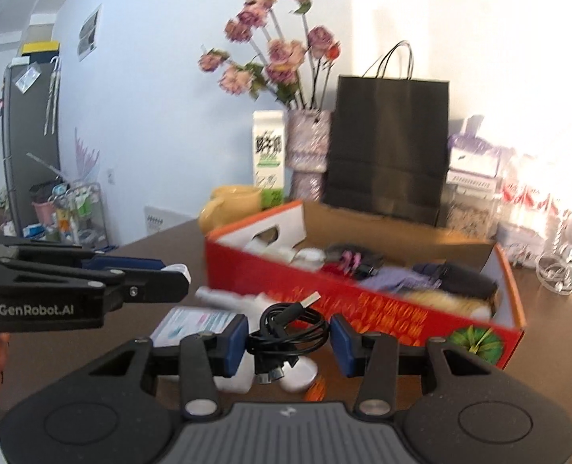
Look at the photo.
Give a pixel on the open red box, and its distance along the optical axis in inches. (368,302), 9.2 inches
